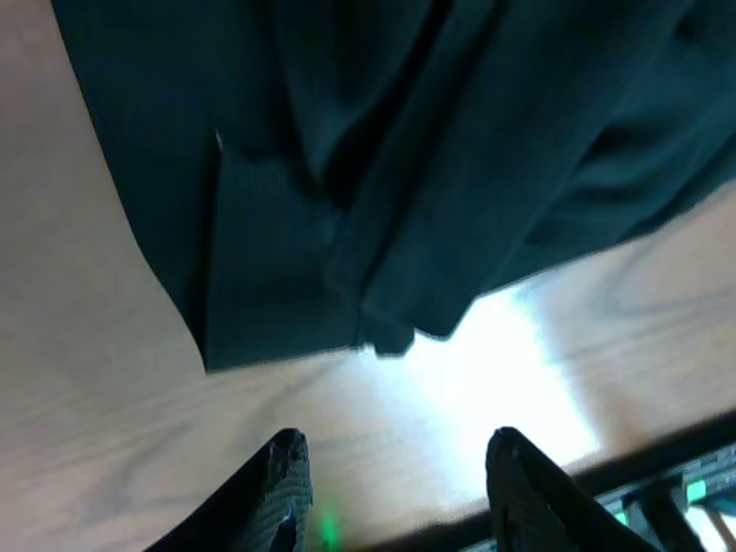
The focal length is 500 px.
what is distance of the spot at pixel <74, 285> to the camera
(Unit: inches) 8.3 inches.
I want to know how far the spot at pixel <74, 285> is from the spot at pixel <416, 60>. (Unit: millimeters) 162 millimeters.
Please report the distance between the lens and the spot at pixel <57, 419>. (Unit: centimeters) 25.1 centimeters.
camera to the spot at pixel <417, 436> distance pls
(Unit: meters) 0.301 meters.
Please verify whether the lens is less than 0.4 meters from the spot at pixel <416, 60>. Yes.
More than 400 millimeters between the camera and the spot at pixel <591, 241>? No.
